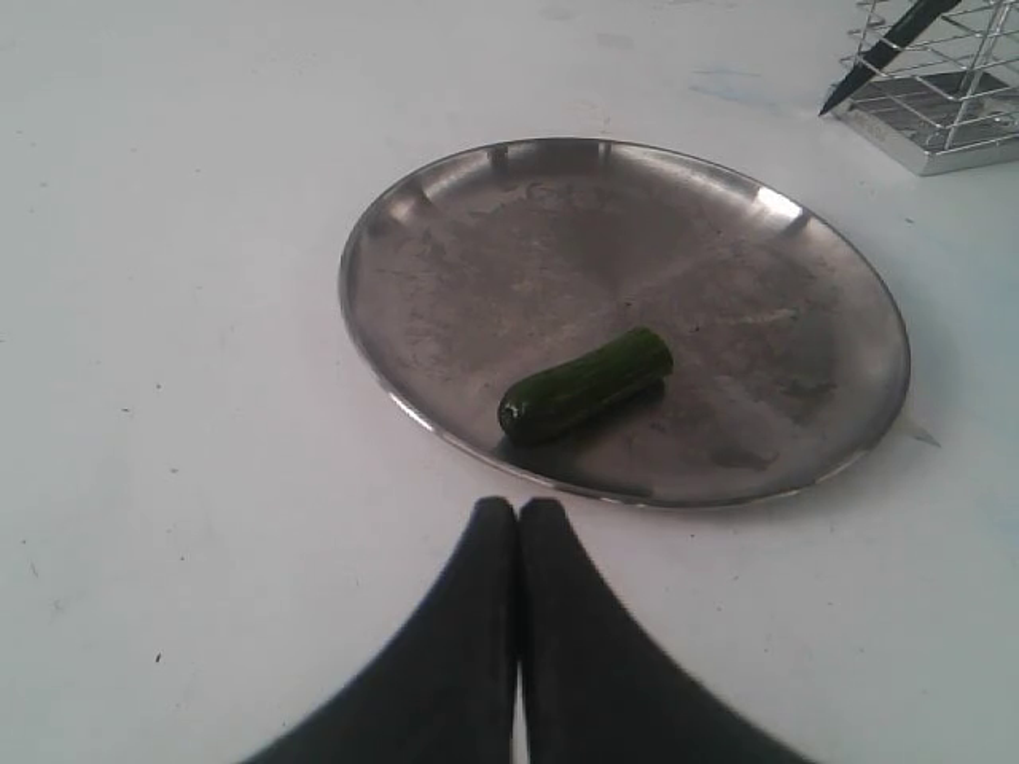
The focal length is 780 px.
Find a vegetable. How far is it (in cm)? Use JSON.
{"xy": [583, 385], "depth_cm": 31.3}
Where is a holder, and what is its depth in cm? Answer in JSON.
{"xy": [940, 89], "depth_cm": 59.3}
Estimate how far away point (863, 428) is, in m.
0.327
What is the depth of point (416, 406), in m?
0.313
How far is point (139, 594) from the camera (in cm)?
25.1
